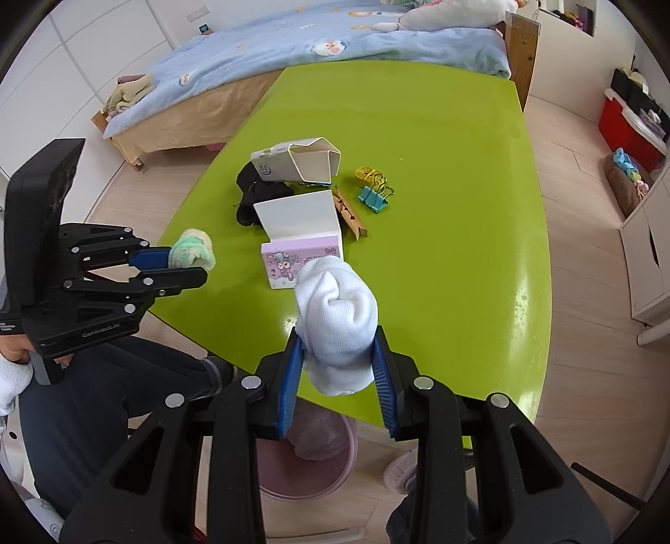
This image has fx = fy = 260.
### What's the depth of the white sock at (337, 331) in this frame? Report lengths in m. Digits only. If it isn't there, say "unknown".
0.091

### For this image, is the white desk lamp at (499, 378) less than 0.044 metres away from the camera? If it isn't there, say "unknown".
unknown

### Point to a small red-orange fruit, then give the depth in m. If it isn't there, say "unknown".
unknown

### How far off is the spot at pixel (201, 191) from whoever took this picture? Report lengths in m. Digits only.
0.301

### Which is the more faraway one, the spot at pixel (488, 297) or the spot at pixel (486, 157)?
spot at pixel (486, 157)

